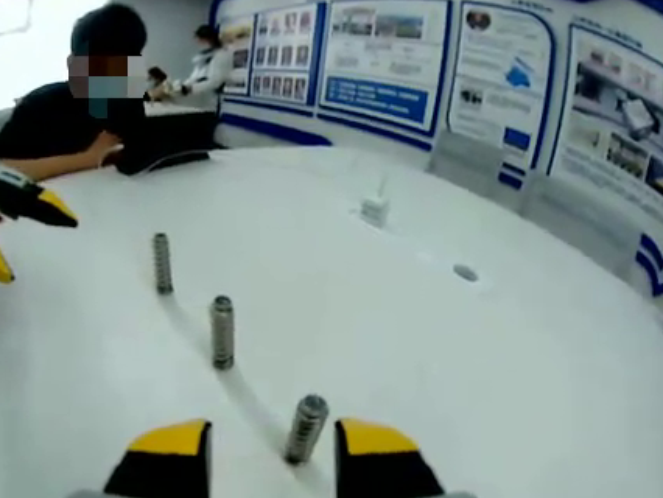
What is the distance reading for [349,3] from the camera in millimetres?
2216

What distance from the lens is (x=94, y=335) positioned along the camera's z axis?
201 mm

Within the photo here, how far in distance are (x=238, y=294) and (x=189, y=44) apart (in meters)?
4.944

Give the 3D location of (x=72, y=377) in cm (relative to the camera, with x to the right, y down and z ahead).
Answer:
(-17.7, 8.9, 16.1)

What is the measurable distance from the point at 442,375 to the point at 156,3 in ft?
16.785

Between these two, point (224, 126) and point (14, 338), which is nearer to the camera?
point (14, 338)

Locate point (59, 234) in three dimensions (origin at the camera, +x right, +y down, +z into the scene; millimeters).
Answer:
(-348, -25, 316)

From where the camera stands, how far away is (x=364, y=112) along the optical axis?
248.1 centimetres

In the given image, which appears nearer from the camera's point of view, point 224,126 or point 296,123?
point 296,123

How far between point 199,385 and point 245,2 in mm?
4378

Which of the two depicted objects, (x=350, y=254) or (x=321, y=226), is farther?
(x=321, y=226)

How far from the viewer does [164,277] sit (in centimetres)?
26.2

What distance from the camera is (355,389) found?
0.221 m

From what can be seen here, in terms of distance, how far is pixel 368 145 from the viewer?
2561 millimetres

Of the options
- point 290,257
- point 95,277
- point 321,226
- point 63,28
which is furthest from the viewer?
point 63,28

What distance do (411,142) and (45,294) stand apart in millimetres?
2382

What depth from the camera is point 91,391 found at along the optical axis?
6.24 inches

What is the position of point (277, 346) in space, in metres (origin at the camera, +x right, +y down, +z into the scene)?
(-0.041, 0.076, 0.244)

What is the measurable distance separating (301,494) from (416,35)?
2.560m

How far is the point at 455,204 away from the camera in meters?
0.762

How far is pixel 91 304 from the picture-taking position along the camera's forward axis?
229 mm

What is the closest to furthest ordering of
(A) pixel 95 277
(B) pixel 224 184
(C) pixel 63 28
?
(A) pixel 95 277 → (B) pixel 224 184 → (C) pixel 63 28

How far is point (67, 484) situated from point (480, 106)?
2.318 m
